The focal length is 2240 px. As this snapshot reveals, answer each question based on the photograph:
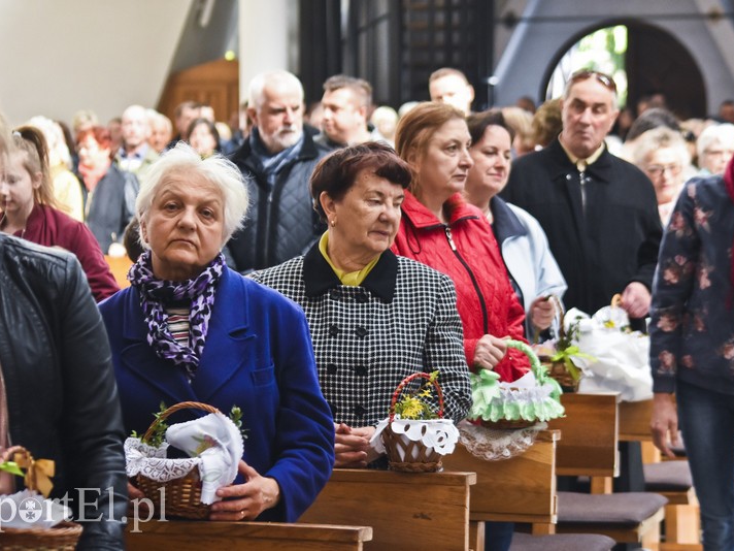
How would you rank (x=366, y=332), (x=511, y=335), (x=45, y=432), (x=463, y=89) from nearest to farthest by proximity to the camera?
1. (x=45, y=432)
2. (x=366, y=332)
3. (x=511, y=335)
4. (x=463, y=89)

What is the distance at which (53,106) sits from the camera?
2718 cm

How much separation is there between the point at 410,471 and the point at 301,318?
2.42ft

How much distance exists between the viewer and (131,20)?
94.0 feet

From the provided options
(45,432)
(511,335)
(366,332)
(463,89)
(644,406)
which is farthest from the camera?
(463,89)

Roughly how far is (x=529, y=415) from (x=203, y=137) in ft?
33.0

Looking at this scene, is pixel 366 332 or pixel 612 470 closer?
pixel 366 332

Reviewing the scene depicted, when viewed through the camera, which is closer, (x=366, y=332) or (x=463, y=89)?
(x=366, y=332)

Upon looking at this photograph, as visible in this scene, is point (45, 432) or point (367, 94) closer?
point (45, 432)

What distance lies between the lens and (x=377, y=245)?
6366mm

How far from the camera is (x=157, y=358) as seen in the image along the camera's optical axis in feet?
16.6

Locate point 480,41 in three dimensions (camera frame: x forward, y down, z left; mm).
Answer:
(27500, -2867, -1399)

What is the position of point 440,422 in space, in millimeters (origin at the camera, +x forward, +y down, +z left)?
(5797, 380, -191)

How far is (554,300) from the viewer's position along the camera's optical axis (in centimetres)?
824

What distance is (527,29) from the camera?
3805cm

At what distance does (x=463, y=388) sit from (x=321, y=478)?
123cm

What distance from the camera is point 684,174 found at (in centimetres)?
1194

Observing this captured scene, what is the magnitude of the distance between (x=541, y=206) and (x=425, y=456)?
410 cm

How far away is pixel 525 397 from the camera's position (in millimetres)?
6909

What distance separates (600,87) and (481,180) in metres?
1.77

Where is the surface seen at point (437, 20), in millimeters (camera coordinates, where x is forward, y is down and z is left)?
(27804, -3167, -877)

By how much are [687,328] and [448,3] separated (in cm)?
2096

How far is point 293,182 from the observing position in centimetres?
944
